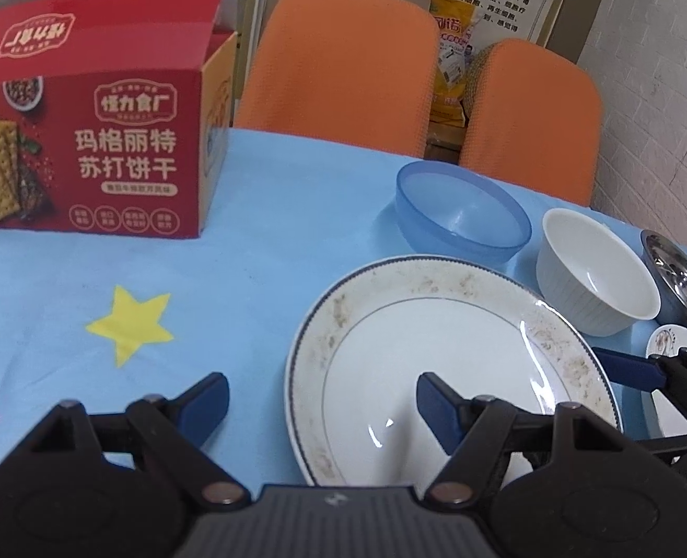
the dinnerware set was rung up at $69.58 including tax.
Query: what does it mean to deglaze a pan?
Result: loosening browned bits with liquid
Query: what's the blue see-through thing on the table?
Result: it's a translucent blue bowl.
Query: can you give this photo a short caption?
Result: a robot gripper reaches over a table set with dishes and a red box.
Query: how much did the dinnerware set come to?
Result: $69.58
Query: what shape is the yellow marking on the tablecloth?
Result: a five-pointed star
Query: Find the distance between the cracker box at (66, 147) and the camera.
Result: The estimated depth of the cracker box at (66, 147) from the camera is 172 mm.
